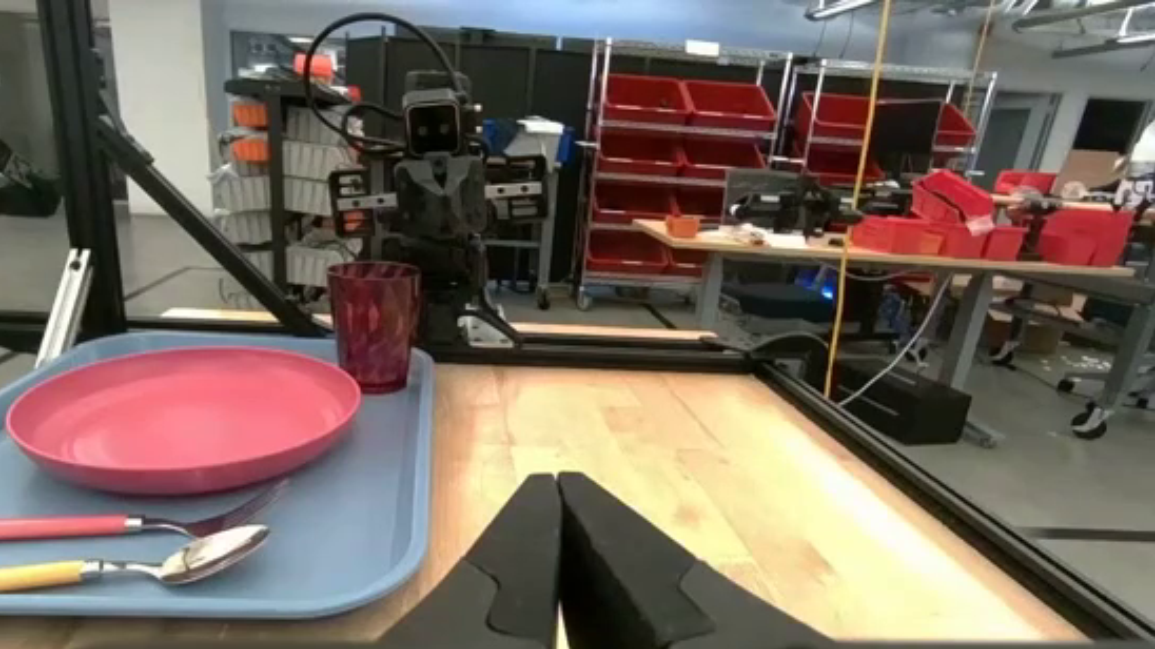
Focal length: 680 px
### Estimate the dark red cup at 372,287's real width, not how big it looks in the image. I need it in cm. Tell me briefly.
Width-wise, the dark red cup at 372,287 comes in at 7.5 cm.

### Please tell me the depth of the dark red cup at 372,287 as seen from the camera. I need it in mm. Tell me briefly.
From the lens, the dark red cup at 372,287 is about 600 mm away.

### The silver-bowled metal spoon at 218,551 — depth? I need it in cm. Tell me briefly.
The silver-bowled metal spoon at 218,551 appears at a camera distance of 36.4 cm.

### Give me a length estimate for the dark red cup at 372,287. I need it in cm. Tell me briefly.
From one end to the other, the dark red cup at 372,287 is roughly 12.4 cm.

